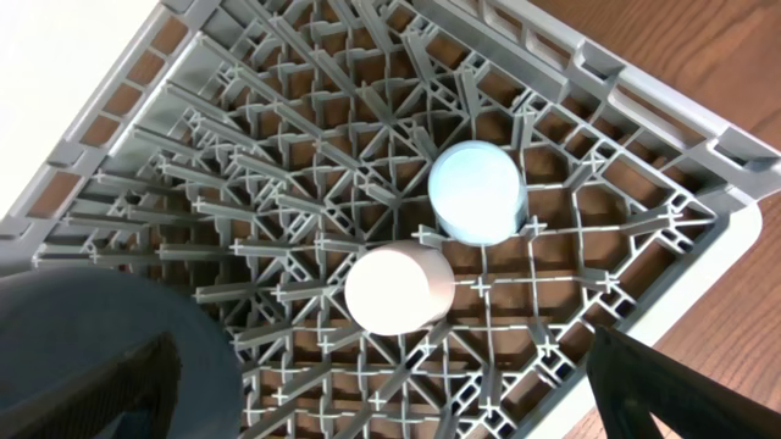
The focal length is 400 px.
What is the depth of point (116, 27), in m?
0.37
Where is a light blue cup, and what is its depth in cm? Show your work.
Location: (476, 187)
Opposite edges: (436, 214), (518, 173)
Apparent size = √((518 - 436)² + (214 - 173)²) = 92 px
True size ≈ 5.8 cm
Depth = focal length × true size / apparent size = 400 × 5.8 / 92 = 25.2 cm
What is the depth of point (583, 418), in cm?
30.2
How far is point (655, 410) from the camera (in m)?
0.07
